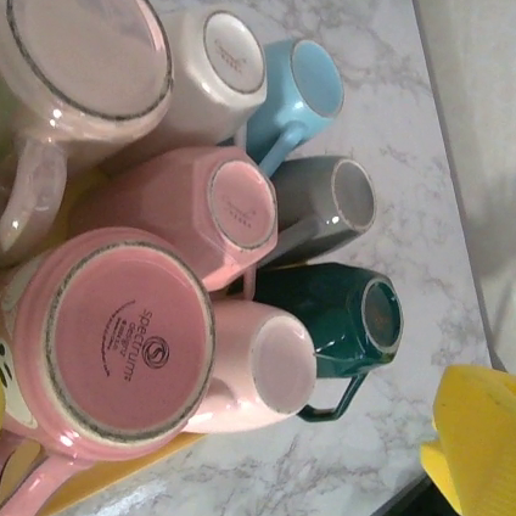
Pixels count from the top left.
Is nudging the dark green mug at (347, 306) to the left in the camera frame the way to close the gap between it and the gripper?
[A] yes [B] no

[A]

Suppose the pale pink mug at (88, 343) and the dark green mug at (347, 306) were shifted, keeping their distances from the camera, so it looked straight through both. Which would be in front, the dark green mug at (347, 306) or the pale pink mug at (88, 343)?
[A] the pale pink mug [B] the dark green mug

[A]

If one person said the dark green mug at (347, 306) is left of the pale pink mug at (88, 343) and another said the pale pink mug at (88, 343) is left of the dark green mug at (347, 306), which claim would be right, the second claim or the first claim?
[A] the second claim [B] the first claim

[A]

When listing objects in order starting from the image's left edge, does the pale pink mug at (88, 343) come before or after the gripper?
[A] after [B] before

[B]

